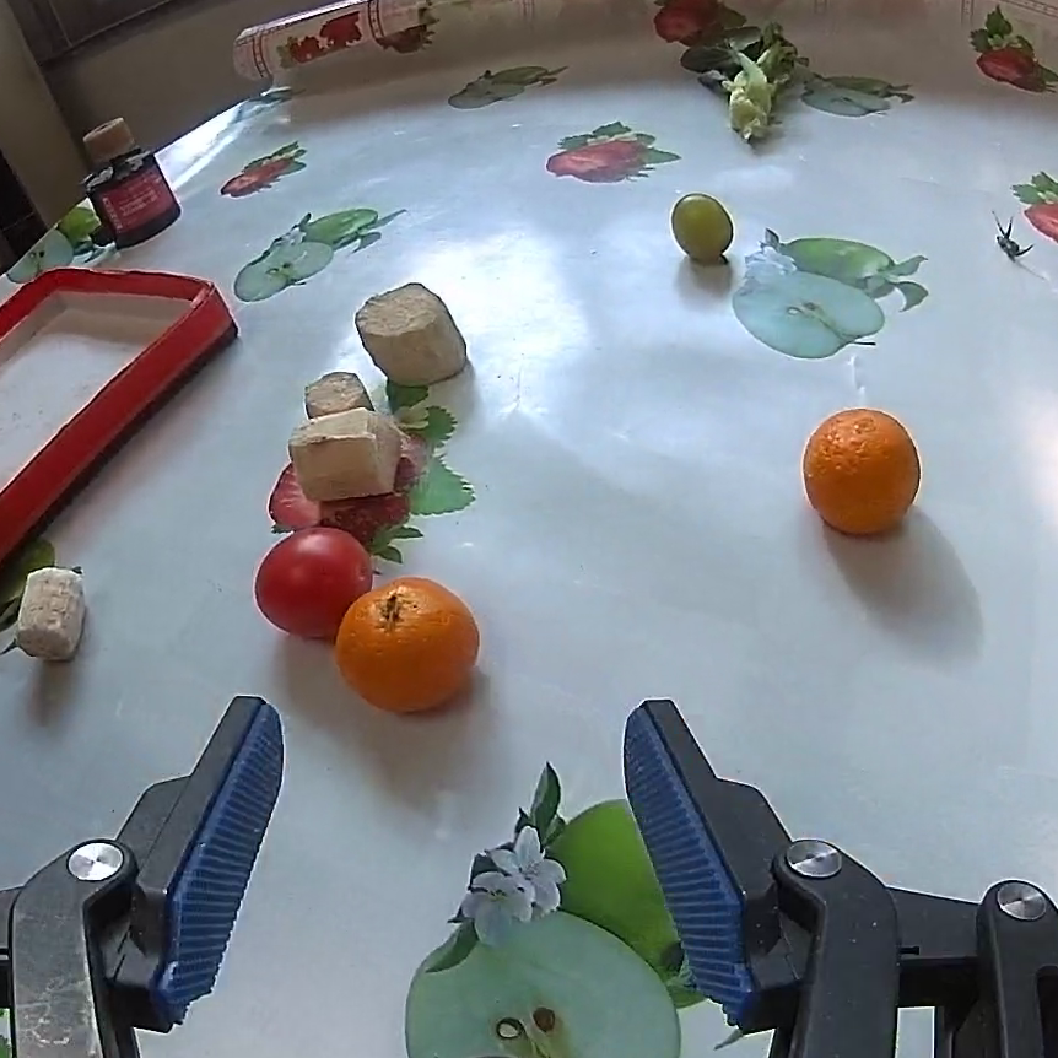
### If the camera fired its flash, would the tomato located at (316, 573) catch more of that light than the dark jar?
yes

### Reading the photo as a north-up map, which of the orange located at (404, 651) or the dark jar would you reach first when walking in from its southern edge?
the orange

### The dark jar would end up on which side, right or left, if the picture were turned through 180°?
right

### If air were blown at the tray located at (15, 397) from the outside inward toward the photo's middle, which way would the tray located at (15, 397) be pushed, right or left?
right

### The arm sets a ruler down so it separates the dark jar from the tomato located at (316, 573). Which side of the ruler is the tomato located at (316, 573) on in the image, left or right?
right

